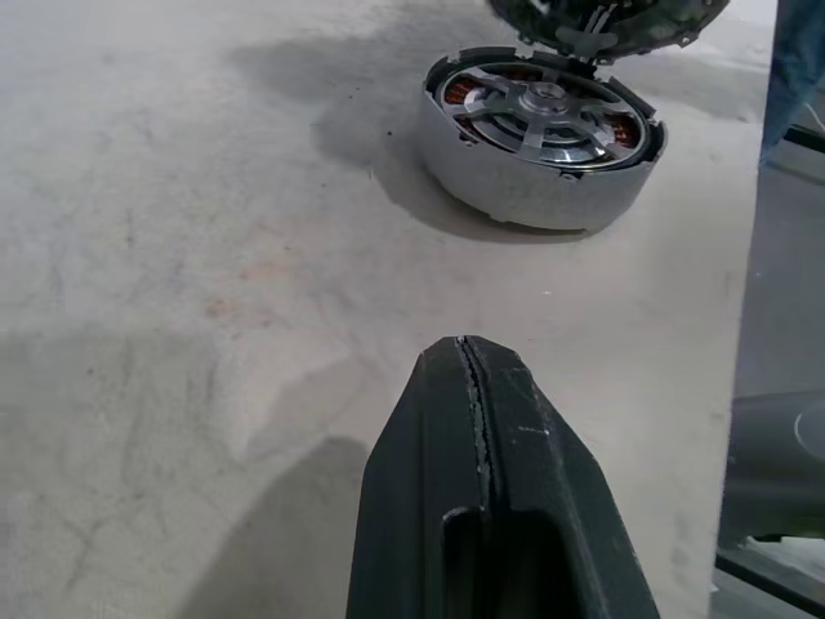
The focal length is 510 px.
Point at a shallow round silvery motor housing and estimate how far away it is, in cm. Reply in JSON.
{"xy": [536, 142], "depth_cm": 14.8}
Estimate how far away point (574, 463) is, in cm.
6.6
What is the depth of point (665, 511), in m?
0.10
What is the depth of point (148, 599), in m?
0.08
